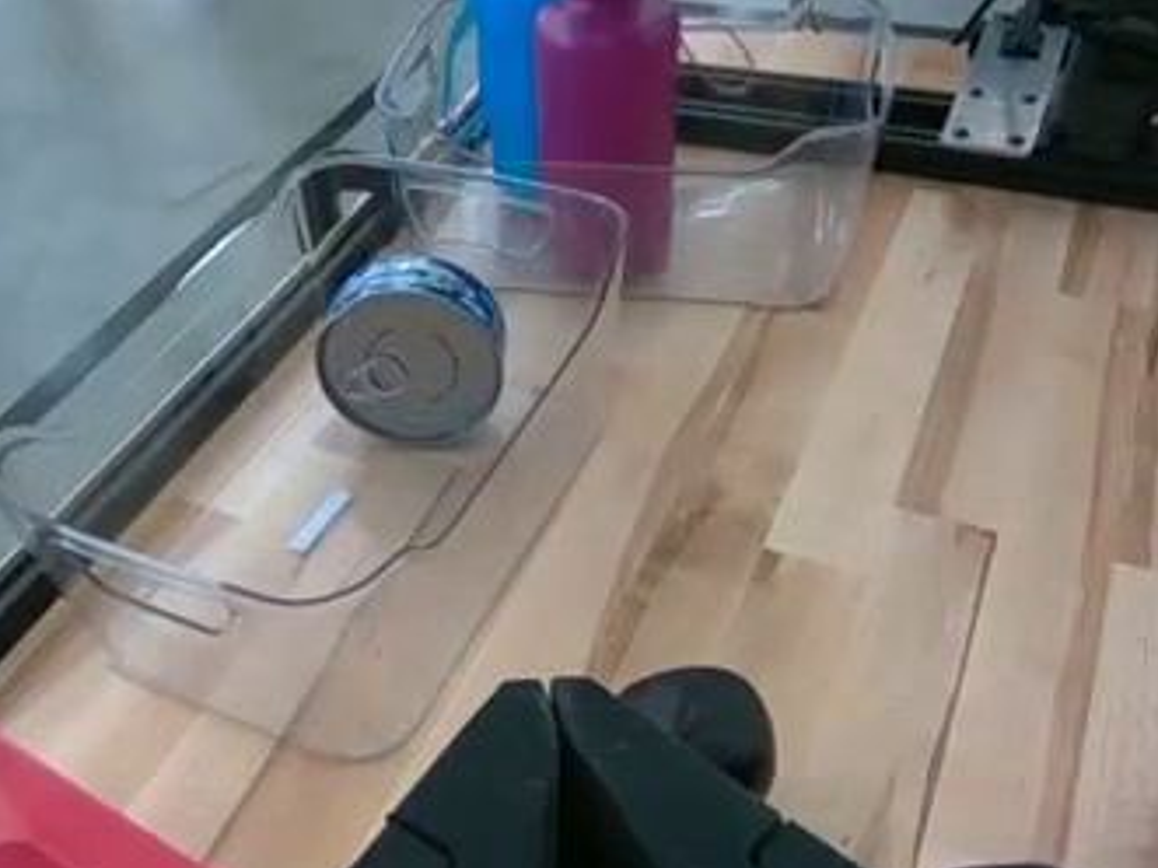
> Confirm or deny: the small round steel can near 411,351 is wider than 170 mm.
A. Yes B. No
B
